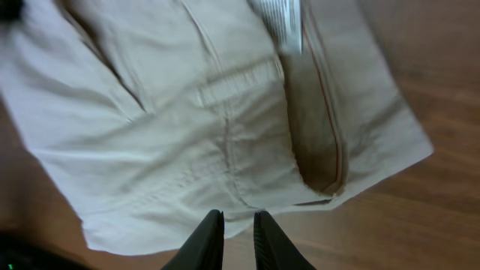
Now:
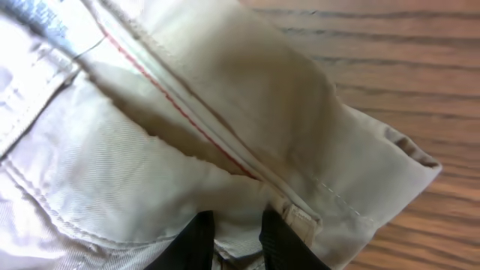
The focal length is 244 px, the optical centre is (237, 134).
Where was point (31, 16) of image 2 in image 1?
out of view
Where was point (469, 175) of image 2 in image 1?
out of view
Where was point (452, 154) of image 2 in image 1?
out of view
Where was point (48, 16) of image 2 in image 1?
out of view
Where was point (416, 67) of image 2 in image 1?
out of view
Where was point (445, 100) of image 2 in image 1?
out of view
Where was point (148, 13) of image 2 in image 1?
out of view
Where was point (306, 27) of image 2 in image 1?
out of view
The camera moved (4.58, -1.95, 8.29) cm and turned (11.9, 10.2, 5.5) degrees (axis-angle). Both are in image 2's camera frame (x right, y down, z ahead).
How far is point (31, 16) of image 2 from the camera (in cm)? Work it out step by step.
Match in image 1: out of view, so can't triangulate
Depth by eye ~ 9.8 cm
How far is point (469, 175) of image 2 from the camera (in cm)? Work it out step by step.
Match in image 1: out of view, so can't triangulate
Depth by eye ~ 9.7 cm
